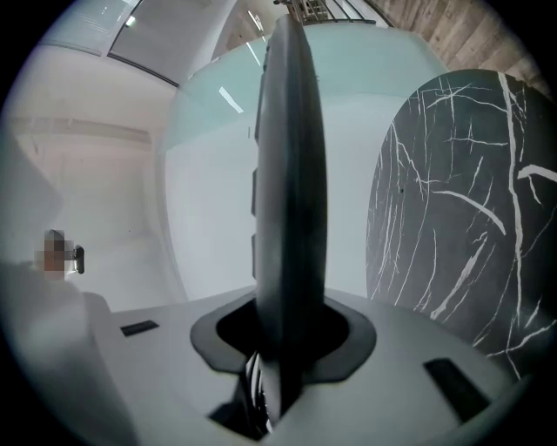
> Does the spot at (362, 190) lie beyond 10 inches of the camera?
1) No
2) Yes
2
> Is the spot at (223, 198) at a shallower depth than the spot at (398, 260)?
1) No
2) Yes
1
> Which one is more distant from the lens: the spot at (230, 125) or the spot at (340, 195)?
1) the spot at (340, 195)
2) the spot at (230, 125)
2
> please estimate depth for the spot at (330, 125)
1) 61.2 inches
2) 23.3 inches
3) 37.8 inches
2
